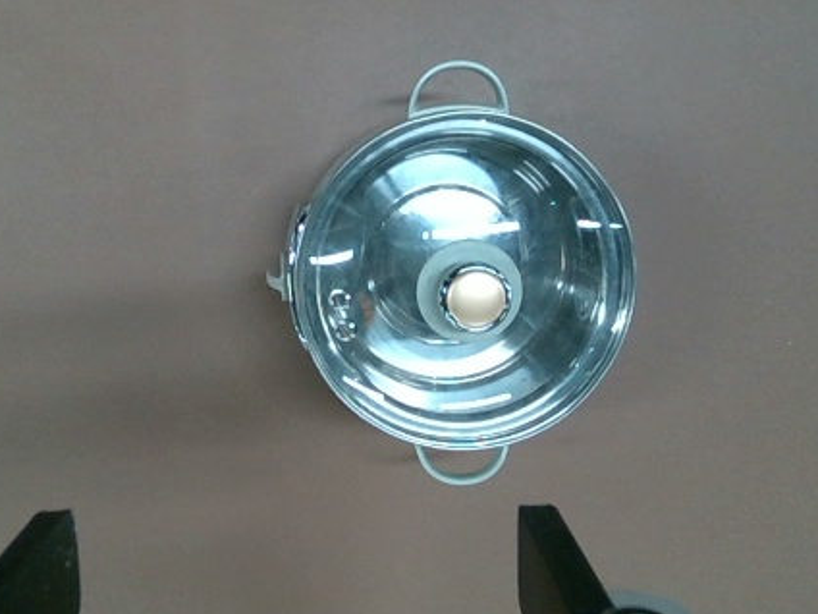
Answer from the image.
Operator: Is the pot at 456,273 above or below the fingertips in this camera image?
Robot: Above
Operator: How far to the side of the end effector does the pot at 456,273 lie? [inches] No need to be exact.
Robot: Right: 3 in
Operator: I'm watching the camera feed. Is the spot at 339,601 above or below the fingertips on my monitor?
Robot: Below
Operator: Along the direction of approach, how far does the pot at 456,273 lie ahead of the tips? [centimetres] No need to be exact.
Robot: Approx. 32 cm
